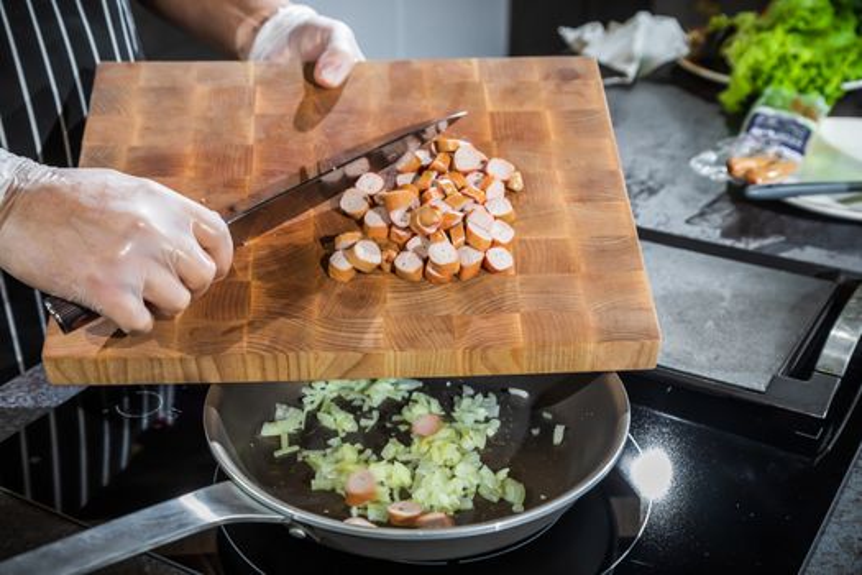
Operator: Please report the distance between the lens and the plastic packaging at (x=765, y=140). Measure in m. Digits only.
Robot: 1.459
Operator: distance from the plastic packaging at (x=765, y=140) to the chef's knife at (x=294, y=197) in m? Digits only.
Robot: 0.571
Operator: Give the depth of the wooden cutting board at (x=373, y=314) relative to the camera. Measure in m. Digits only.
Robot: 1.022
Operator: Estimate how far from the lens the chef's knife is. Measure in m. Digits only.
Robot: 1.072
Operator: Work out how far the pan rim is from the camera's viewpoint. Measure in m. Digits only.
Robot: 0.910
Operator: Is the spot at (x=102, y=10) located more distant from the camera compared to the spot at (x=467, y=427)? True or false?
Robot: true
